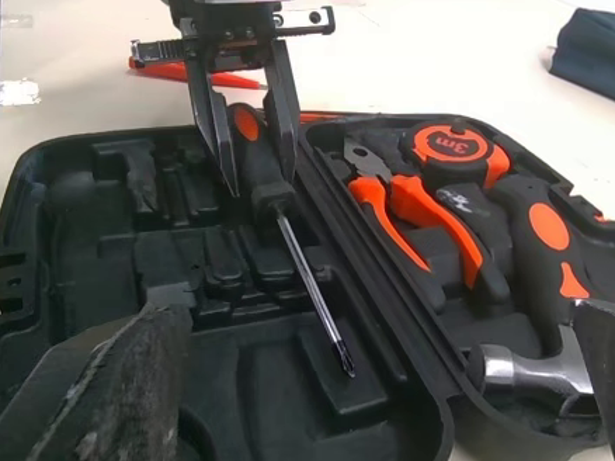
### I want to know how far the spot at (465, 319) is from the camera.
0.234 m

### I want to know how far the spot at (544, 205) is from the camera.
0.280 m

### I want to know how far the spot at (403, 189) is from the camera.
0.300 m

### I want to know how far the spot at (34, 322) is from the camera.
0.209 m

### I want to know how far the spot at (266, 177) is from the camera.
0.269 m

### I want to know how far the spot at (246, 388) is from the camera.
0.199 m

